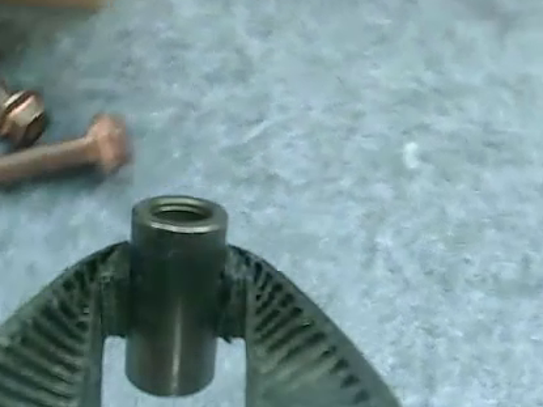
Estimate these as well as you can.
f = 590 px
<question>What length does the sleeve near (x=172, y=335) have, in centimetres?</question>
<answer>roughly 3.7 cm</answer>
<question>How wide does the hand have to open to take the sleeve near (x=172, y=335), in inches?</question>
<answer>roughly 0.6 in</answer>
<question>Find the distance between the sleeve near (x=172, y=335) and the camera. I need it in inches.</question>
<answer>roughly 4.2 in</answer>
